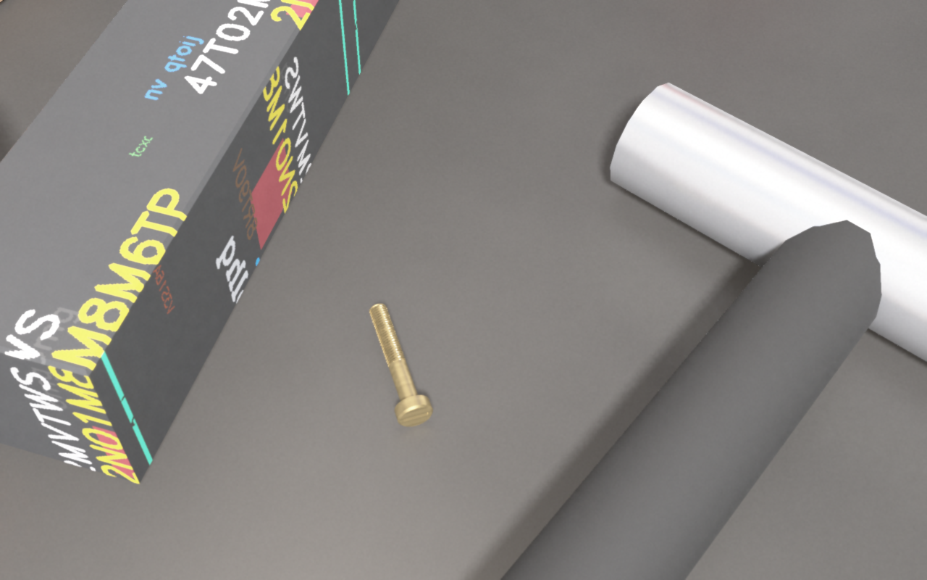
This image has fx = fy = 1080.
1. Work out which of the spot at (725, 35) and the bolt at (400, 372) is closer to the camera.
bolt at (400, 372)
2. Could you check which is nearer to the camera, the spot at (652, 83) or the spot at (97, 194)?
spot at (97, 194)
3. At what distance from the camera does the spot at (646, 502) appear in inches? Just the number.
7.3
4. Estimate, in the real 3D scene, the distance from the spot at (483, 242) to the bolt at (400, 372). Use inches. Just the number.
1.8
5. How far away does the spot at (483, 242) sit from the point where this was shot in inches? Just the number.
10.0
6. What's the range from the camera to the spot at (903, 305) in inches? Just the number.
8.6
